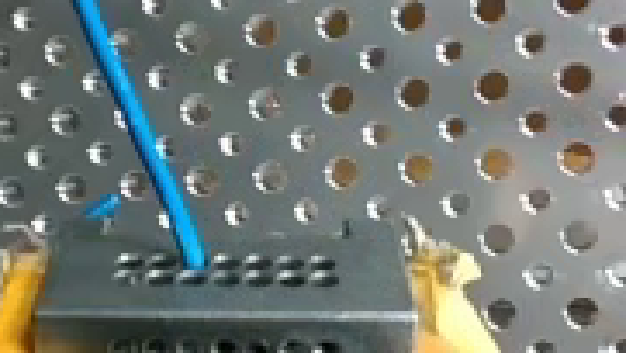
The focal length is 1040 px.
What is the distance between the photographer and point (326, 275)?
12.2cm

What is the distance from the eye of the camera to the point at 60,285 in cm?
12.0

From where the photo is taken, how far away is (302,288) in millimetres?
120

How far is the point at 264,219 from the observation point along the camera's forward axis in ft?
1.001

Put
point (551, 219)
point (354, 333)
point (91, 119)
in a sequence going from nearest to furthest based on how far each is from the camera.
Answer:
point (354, 333), point (551, 219), point (91, 119)

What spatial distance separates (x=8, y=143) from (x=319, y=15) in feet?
0.344

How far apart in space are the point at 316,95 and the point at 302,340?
18.6 centimetres

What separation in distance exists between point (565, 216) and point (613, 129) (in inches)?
1.01

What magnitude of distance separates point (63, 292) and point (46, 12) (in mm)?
211

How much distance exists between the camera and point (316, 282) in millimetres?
122

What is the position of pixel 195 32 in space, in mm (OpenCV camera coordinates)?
(-34, -42, 306)

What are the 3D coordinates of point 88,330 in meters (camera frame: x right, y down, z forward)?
(-0.025, 0.017, 0.115)

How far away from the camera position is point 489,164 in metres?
0.292

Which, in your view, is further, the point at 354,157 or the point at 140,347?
the point at 354,157

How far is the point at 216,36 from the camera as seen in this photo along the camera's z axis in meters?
0.302

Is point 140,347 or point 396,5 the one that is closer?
point 140,347

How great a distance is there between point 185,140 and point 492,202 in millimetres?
90

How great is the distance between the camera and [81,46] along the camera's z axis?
311 mm

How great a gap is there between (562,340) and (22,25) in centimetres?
18.4

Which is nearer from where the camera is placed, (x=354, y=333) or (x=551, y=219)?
(x=354, y=333)

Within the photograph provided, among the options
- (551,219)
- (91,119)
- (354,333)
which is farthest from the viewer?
(91,119)

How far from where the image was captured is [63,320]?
11.5 centimetres

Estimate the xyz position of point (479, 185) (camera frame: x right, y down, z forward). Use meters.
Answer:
(0.045, 0.003, 0.291)
